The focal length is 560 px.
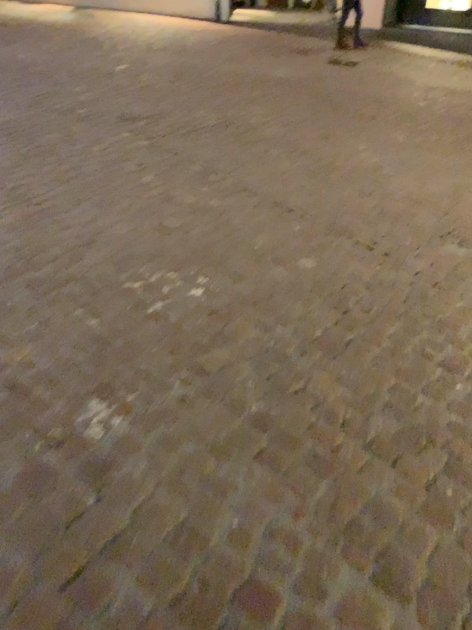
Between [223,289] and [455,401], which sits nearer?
[455,401]

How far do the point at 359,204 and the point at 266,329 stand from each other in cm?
179

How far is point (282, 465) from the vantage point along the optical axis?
1666 mm

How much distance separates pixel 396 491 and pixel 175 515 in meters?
0.64

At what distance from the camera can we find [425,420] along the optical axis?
193 cm

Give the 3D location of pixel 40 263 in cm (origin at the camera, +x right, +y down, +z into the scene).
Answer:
(-90, -24, 258)

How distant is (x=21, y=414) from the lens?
1.74 m

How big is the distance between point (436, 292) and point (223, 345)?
1217mm

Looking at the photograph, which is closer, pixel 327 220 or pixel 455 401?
pixel 455 401

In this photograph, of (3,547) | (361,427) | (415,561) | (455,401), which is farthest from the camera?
(455,401)

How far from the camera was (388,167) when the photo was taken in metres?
4.54

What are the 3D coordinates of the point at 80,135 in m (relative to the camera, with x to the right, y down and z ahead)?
(-1.22, -1.40, 4.34)

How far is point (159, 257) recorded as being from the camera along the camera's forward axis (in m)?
2.75

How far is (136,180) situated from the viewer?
11.9 feet

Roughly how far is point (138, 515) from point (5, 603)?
359 mm

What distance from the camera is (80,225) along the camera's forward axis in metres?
2.97

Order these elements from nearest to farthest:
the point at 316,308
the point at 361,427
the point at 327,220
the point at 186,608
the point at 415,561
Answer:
1. the point at 186,608
2. the point at 415,561
3. the point at 361,427
4. the point at 316,308
5. the point at 327,220

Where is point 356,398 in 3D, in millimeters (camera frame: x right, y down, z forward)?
(425, 294, 1987)

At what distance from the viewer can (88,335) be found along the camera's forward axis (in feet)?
7.01

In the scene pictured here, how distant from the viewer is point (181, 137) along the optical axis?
4.57m

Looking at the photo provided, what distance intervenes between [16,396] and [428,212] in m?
2.95

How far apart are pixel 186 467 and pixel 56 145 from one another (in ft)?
10.4

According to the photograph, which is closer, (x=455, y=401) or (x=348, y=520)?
(x=348, y=520)
